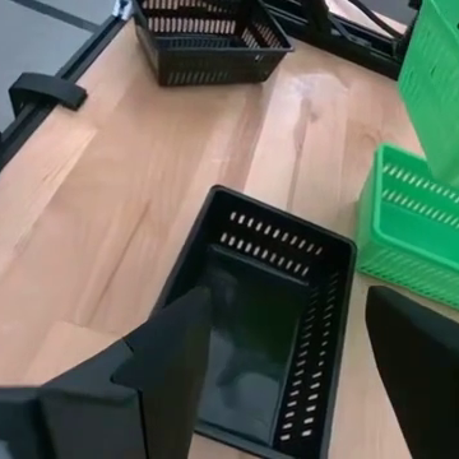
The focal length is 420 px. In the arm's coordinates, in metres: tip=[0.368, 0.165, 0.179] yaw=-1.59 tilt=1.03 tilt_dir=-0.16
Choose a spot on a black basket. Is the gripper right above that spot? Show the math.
Black basket: pixel (222, 50)
Where the gripper would land: (209, 421)
Offset right in the picture ≈ -0.008 m (measured parallel to the ground, though from here the point appears right of the landing spot)
Offset up in the picture ≈ 0.330 m
Picture right, in the arm's axes = (cos(yaw), sin(yaw)) = (cos(-1.59), sin(-1.59)) = (-0.019, -1.000)
Picture up, in the arm's axes = (-sin(yaw), cos(yaw)) = (1.000, -0.019)
Move = offset right × picture right + offset up × picture up = -0.008 × (-0.019, -1.000) + 0.330 × (1.000, -0.019) = (0.330, 0.002) m
New position = tip + move = (0.368, 0.165) + (0.330, 0.002) = (0.698, 0.167) m
Distance to move = √(0.330² + 0.002²) = 0.330 m
Lined up (within 0.02 m)? 0.330 ≥ 0.02, so no
